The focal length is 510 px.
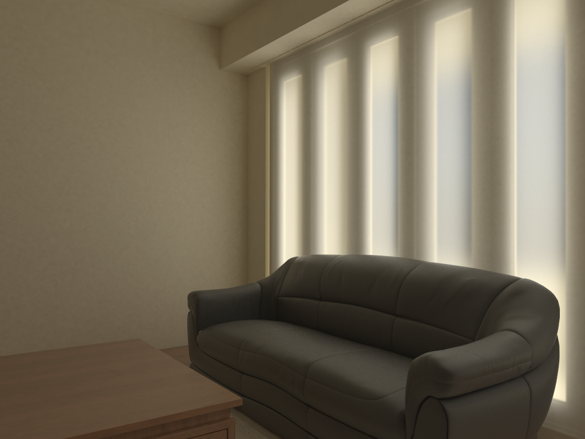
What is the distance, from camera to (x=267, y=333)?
3.04 metres

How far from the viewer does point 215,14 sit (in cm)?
455

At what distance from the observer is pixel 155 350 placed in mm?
2589

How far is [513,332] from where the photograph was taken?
2.13 m

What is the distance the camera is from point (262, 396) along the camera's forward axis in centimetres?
278

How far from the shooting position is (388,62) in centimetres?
343

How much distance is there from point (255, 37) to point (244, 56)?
23 centimetres

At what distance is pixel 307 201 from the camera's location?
4179mm

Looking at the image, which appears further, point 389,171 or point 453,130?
point 389,171

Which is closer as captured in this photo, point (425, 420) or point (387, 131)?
point (425, 420)

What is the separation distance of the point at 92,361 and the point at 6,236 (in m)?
1.99

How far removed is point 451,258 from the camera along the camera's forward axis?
9.85 feet

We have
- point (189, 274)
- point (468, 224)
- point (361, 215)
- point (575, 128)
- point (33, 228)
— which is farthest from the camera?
point (189, 274)

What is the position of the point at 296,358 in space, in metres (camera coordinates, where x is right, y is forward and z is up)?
(0.02, 2.56, -0.70)

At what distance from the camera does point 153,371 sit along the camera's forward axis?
7.26 ft

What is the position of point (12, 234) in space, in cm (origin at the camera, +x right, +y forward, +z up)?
(-213, 387, -11)

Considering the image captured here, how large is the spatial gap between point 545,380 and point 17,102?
156 inches

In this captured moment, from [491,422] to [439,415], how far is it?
0.25 meters

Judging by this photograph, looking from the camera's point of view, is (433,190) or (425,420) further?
(433,190)

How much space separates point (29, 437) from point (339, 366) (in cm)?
132

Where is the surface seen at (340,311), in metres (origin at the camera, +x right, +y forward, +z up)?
(0.30, 3.15, -0.57)

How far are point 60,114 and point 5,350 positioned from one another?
1875 mm

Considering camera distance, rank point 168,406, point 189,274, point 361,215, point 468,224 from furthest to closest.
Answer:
point 189,274
point 361,215
point 468,224
point 168,406
